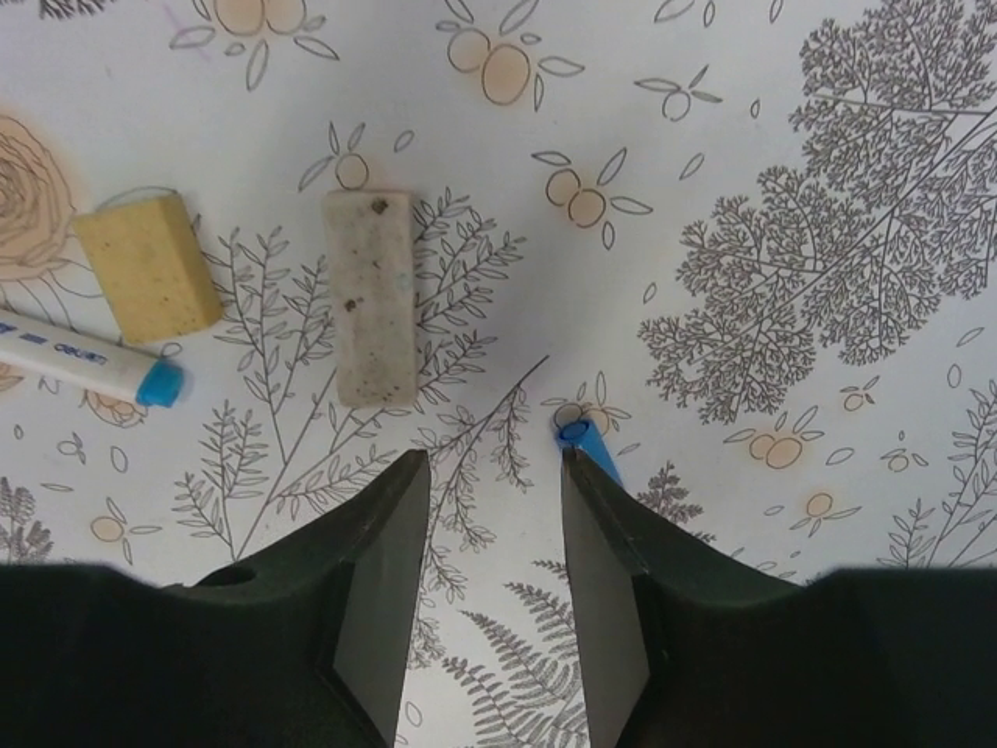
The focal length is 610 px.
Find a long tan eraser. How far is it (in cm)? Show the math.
Location: (368, 225)
Opposite edges: (366, 192), (375, 405)
Size in the image = √((375 − 366)² + (405 − 192)²) = 213 px
Real size ≈ 5.3 cm
Distance = focal length × real size ÷ size in the image = 610 × 5.3 ÷ 213 = 15.2 cm
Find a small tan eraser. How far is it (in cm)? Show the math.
Location: (140, 245)
Opposite edges: (125, 205), (174, 335)
Size in the image = √((174 − 125)² + (335 − 205)²) = 139 px
Real size ≈ 3.1 cm
Distance = focal length × real size ÷ size in the image = 610 × 3.1 ÷ 139 = 13.6 cm
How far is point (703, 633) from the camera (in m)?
0.046
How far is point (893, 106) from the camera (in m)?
0.148
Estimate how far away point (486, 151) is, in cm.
14.8
